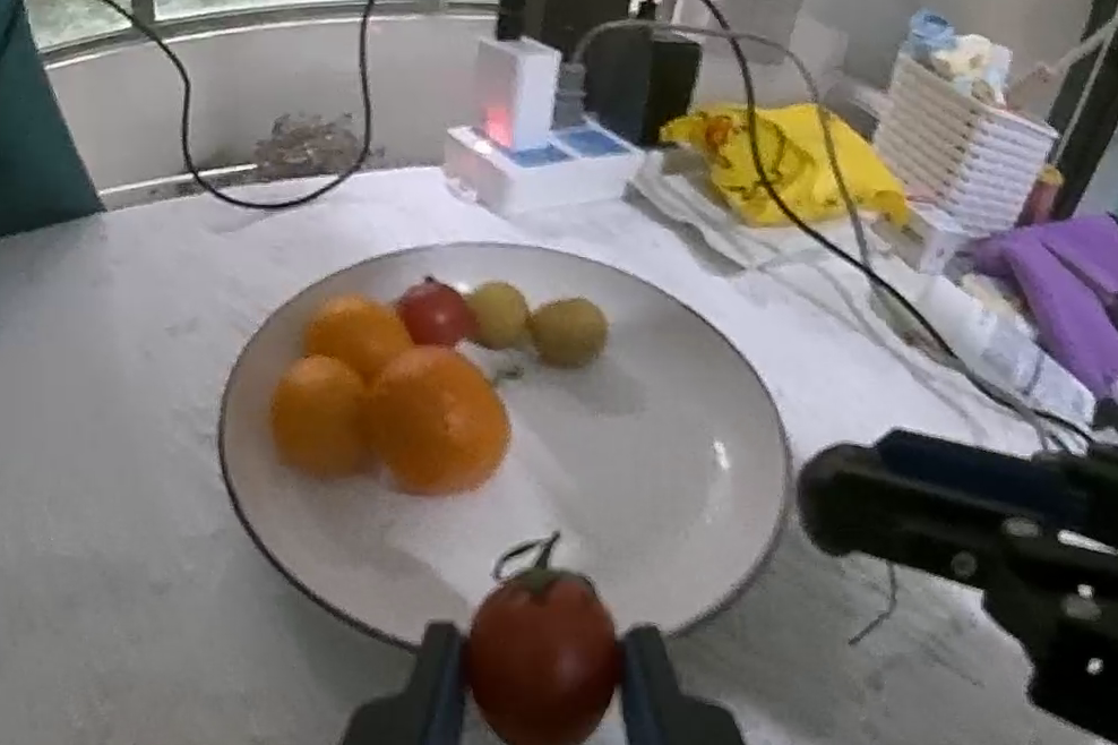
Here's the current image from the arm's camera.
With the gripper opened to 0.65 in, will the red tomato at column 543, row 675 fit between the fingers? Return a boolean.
false
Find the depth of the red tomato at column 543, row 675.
It's about 0.111 m away.
